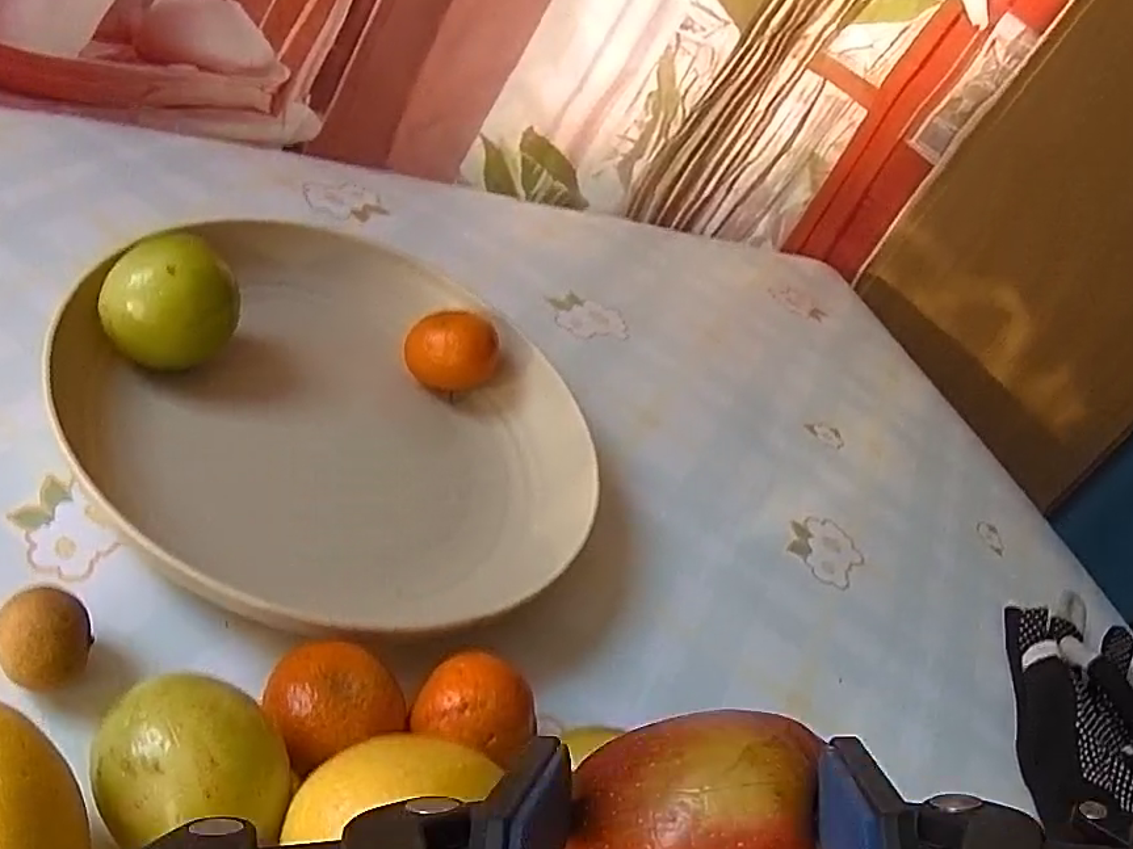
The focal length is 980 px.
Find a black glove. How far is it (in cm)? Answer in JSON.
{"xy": [1104, 732], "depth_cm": 40.3}
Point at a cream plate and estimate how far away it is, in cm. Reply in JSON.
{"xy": [343, 480], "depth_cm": 30.9}
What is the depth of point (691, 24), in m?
0.61
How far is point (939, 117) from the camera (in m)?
0.75
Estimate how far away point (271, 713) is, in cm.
22.0
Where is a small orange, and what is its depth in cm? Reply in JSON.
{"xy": [450, 349], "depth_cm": 35.0}
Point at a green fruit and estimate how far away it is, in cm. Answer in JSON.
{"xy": [168, 297], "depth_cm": 27.2}
